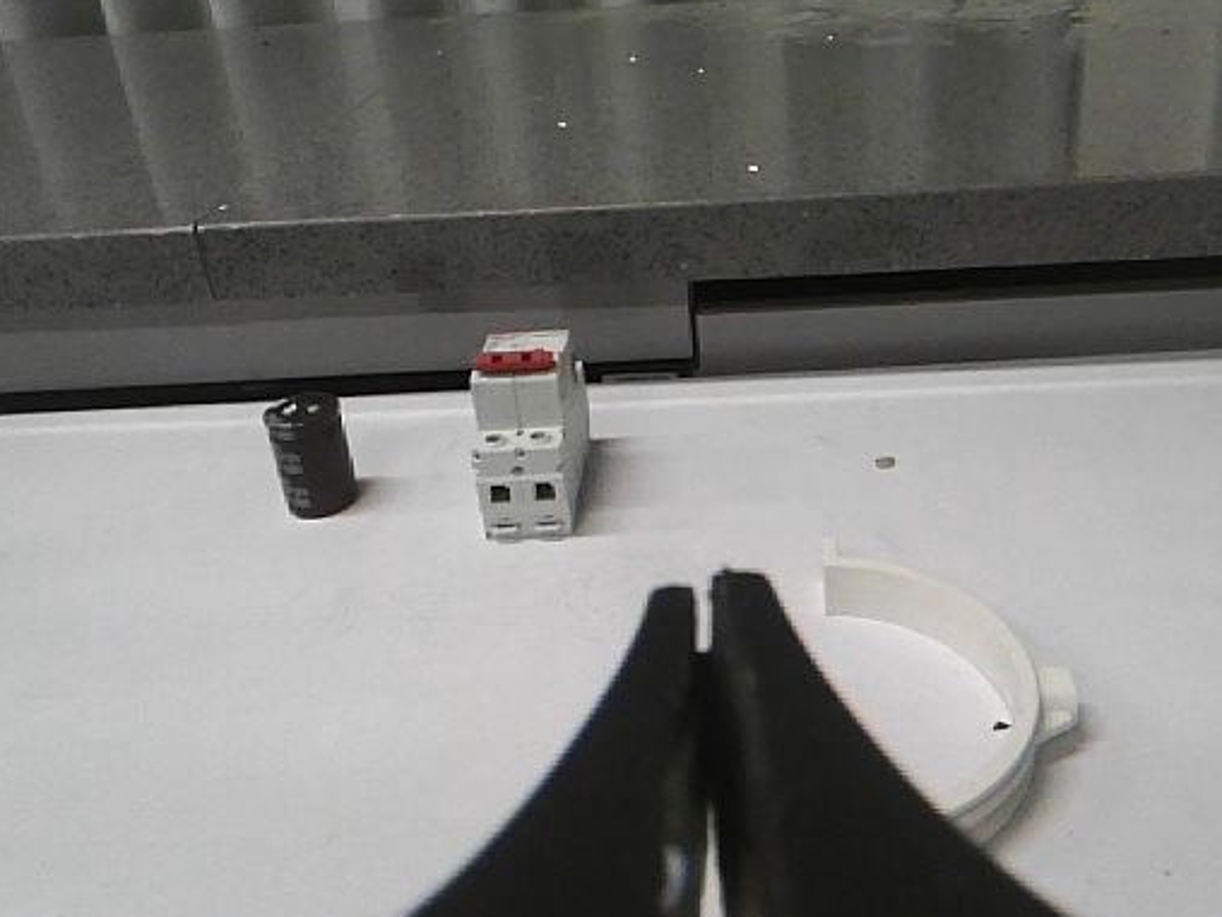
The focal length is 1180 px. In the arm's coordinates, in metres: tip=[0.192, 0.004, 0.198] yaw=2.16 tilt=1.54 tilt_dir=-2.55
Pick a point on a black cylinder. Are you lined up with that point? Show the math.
Black cylinder: at (304, 424)
Going straight down, the gripper lands: below the image
Gap right in the image ≈ -0.176 m
Gap up in the image ≈ 0.343 m
Image right, in the arm's axes = (cos(yaw), sin(yaw)) = (cos(2.16), sin(2.16)) = (-0.556, 0.831)
Image up, in the arm's axes = (-sin(yaw), cos(yaw)) = (-0.831, -0.556)
Move = gap right × image right + gap up × image up = -0.176 × (-0.556, 0.831) + 0.343 × (-0.831, -0.556) = (-0.187, -0.337) m
Target = tip + move = (0.192, 0.004) + (-0.187, -0.337) = (0.005, -0.333) m
Distance to move = √((-0.187)² + (-0.337)²) = 0.385 m
Lined up (within 0.02 m)? 0.385 ≥ 0.02, so no
